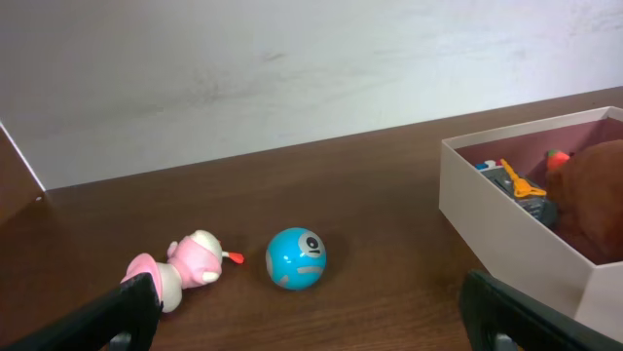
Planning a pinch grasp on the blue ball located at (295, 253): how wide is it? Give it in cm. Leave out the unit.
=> 5.6
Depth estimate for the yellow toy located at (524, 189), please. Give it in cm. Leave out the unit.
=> 27.2
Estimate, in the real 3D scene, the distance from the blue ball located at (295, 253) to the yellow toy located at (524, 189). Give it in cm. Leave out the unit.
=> 20.8
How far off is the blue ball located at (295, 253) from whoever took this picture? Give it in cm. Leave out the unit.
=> 28.8
